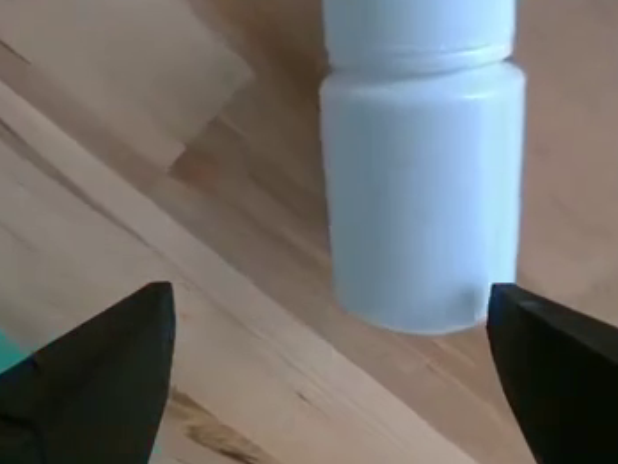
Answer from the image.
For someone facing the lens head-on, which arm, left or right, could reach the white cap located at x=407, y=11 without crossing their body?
left
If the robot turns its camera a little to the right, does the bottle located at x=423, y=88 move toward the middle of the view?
yes
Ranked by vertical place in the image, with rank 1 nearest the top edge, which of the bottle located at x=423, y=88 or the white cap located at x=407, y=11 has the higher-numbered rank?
the bottle
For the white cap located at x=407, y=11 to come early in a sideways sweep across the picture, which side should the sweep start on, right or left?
right
